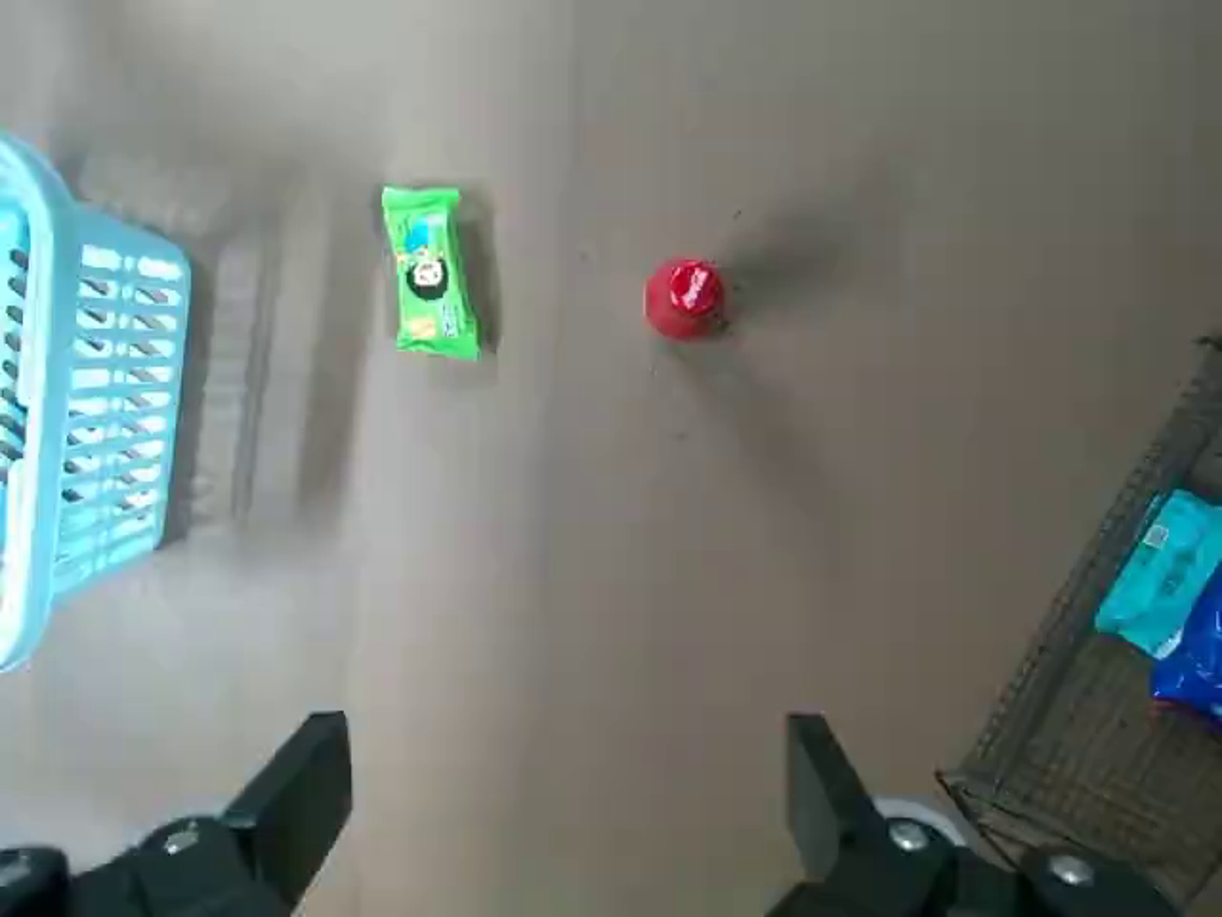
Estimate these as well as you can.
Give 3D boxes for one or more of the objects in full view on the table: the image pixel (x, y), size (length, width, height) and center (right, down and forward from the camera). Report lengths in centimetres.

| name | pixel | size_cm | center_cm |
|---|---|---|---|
| red bottle | [684, 297] | [4.5, 4.2, 14.0] | [4.6, -10.3, 49.0] |

